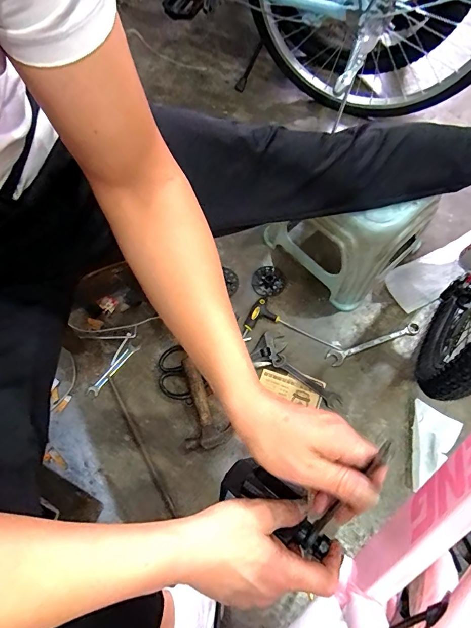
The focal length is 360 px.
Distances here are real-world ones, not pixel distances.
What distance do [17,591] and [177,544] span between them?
103mm

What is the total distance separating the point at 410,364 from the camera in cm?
76.3

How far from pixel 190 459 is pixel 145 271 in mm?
472

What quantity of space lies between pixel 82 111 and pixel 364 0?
0.723 meters

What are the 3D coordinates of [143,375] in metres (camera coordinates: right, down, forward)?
(-0.189, 0.127, 0.744)

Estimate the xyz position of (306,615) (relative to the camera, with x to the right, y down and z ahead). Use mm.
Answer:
(82, 347, 417)

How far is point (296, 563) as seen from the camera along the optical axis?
0.962 feet

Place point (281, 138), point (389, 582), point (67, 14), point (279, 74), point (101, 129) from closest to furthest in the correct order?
1. point (67, 14)
2. point (101, 129)
3. point (389, 582)
4. point (281, 138)
5. point (279, 74)

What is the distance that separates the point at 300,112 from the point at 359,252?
59.0cm

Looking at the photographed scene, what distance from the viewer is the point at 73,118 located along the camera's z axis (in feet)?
0.851

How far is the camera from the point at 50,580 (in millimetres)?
226

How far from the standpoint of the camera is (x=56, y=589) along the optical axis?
8.92 inches

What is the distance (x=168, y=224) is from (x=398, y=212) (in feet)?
1.516

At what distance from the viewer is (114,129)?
0.272 metres

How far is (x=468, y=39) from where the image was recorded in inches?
30.60

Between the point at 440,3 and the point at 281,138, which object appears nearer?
the point at 281,138

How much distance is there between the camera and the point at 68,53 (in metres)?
0.225

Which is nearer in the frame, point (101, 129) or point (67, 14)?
point (67, 14)

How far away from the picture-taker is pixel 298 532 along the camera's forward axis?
0.343 metres

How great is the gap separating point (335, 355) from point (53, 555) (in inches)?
24.48

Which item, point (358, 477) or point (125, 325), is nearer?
point (358, 477)

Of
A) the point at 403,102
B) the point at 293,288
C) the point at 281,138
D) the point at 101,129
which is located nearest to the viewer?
the point at 101,129

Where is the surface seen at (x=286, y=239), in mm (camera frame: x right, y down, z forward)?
(112, -162, 786)
